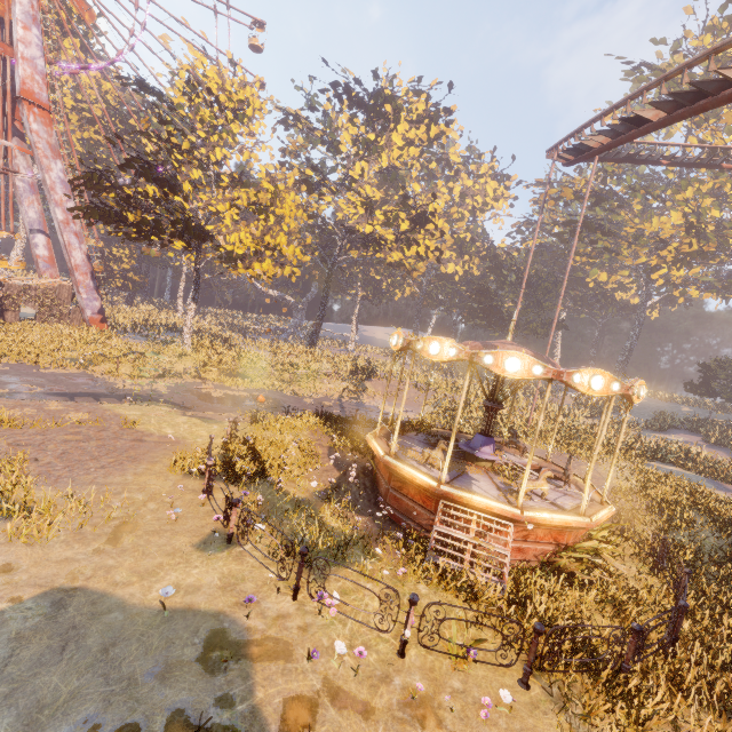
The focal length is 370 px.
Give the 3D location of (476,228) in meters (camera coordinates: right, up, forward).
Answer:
(18.91, 23.62, 62.72)

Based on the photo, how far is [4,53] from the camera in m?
24.1

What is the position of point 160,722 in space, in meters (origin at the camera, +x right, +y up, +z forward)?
(-2.40, -4.16, 4.27)

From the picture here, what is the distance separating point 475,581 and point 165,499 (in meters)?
7.36

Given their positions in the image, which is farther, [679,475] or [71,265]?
[71,265]

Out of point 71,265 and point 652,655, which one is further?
point 71,265

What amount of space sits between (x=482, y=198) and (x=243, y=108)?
142ft

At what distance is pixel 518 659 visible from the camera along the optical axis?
6297 millimetres

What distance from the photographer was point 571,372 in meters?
8.61

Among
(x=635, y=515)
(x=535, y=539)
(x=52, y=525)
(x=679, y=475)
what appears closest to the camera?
(x=52, y=525)

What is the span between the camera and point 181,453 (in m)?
10.9

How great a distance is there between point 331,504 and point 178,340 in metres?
30.4

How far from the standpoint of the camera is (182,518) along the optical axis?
26.6ft

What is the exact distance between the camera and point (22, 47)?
78.7ft

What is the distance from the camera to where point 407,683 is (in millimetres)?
5410

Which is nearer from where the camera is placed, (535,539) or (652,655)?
(652,655)

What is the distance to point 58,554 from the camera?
6418 millimetres

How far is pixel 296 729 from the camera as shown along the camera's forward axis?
450 centimetres

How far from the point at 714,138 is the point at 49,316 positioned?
62331mm

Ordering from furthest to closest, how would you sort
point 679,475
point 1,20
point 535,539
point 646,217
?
point 646,217, point 1,20, point 679,475, point 535,539

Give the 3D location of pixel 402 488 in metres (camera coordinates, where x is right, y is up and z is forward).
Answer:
(1.07, -3.63, 10.82)

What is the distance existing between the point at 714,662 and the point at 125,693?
1052cm

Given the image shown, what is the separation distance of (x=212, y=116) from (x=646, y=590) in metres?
28.9
